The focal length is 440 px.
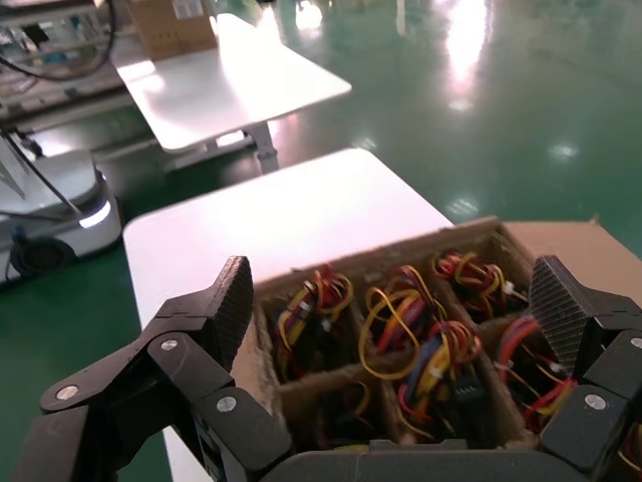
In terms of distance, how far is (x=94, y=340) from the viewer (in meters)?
1.520

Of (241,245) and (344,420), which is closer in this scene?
(344,420)

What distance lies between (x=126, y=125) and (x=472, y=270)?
8.731ft

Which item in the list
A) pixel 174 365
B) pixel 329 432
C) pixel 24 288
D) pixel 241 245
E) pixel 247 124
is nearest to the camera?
pixel 174 365

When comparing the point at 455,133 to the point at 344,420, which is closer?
the point at 344,420

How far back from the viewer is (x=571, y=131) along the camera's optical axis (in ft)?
6.859

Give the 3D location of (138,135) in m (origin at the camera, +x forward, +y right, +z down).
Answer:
(2.516, -0.999, -0.585)

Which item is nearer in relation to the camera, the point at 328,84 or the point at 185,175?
the point at 328,84

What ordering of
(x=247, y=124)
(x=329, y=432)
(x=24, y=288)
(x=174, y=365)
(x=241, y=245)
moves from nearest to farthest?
(x=174, y=365), (x=329, y=432), (x=241, y=245), (x=247, y=124), (x=24, y=288)

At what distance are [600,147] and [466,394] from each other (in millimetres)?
2126

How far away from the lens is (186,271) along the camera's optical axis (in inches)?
31.79

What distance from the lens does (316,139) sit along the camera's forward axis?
2318 millimetres

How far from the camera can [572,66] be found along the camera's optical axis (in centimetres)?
261.4

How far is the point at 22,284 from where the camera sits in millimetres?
1769

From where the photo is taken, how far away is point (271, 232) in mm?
857

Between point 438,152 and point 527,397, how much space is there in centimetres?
189.5

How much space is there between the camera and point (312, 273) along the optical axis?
0.397 metres

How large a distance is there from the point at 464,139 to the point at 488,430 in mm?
2035

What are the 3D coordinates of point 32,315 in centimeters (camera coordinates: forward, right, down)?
(164.3, -102.2, 26.7)

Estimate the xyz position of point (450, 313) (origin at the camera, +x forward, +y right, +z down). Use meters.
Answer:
(0.375, 0.114, 0.064)

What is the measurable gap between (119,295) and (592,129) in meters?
2.275

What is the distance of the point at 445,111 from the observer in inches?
93.37

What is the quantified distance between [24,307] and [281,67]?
1.263m
